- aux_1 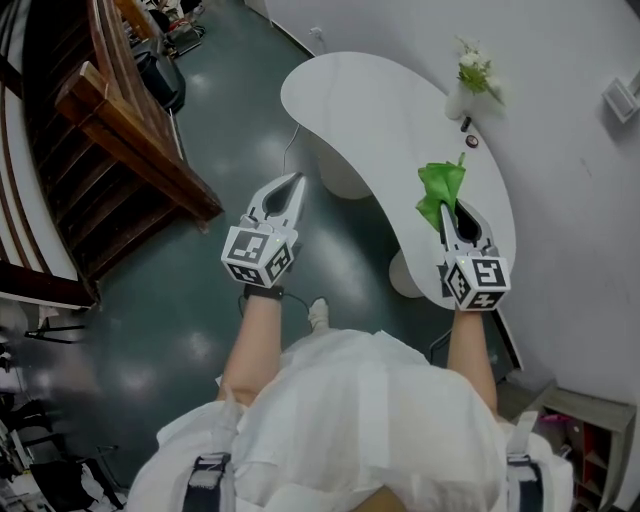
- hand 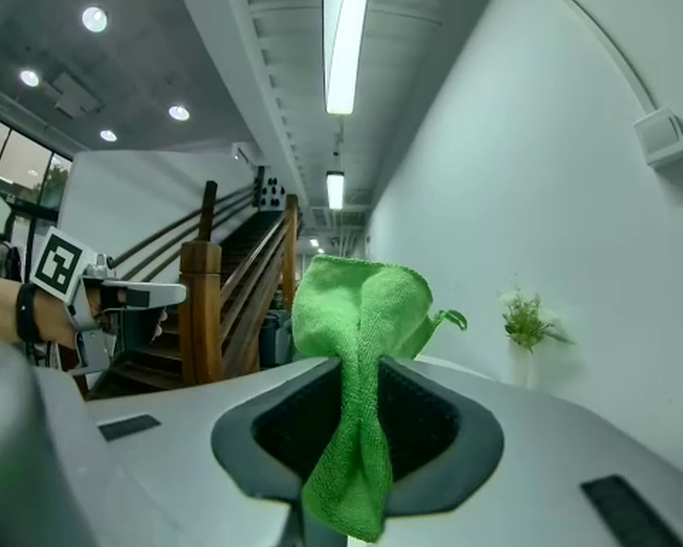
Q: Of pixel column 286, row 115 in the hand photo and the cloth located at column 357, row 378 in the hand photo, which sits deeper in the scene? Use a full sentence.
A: Comparing how far pixel column 286, row 115 in the hand photo and the cloth located at column 357, row 378 in the hand photo are from the camera, the farther is pixel column 286, row 115 in the hand photo.
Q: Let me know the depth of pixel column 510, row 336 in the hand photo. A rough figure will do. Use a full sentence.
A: Looking through the camera, pixel column 510, row 336 in the hand photo is about 18 inches away.
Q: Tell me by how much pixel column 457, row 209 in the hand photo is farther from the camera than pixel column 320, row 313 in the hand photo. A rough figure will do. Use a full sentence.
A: How much farther pixel column 457, row 209 in the hand photo is than pixel column 320, row 313 in the hand photo from the camera: 30 inches.
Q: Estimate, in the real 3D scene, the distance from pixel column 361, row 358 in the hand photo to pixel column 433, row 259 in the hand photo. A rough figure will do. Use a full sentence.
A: The estimated distance from pixel column 433, row 259 in the hand photo to pixel column 361, row 358 in the hand photo is 47 inches.
